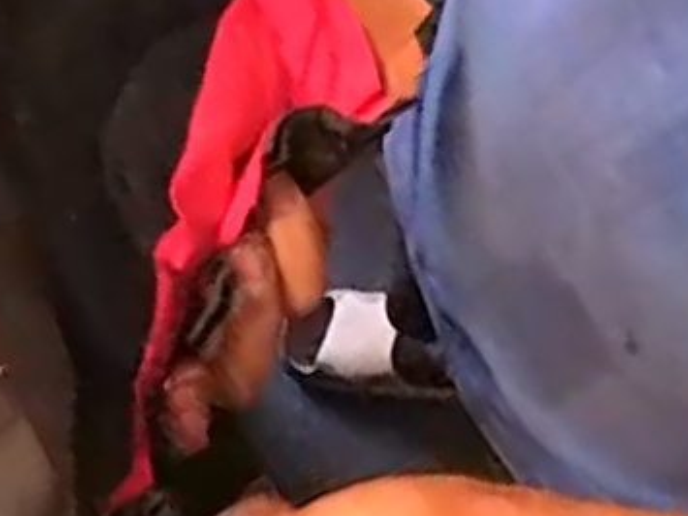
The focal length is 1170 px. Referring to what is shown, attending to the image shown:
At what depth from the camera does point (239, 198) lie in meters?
0.292

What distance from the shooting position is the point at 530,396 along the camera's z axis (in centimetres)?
40.8

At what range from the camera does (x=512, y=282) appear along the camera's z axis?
1.172ft

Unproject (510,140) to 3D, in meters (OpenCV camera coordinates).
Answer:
(0.046, -0.033, 0.328)

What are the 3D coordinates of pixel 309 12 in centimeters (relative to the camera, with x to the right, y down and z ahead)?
(-1.0, -6.8, 31.7)

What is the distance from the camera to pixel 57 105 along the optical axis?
0.263 metres

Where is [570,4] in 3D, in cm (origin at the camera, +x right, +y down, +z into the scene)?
(5.6, -6.3, 28.8)

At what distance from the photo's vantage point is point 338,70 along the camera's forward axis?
0.319 metres

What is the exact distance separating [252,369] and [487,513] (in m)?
0.069

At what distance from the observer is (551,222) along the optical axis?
323mm

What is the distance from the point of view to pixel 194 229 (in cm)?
28.1

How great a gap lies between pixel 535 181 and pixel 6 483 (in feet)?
0.528

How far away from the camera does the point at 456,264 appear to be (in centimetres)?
39.7

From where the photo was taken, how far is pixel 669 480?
0.360m

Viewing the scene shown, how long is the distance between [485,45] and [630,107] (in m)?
0.069
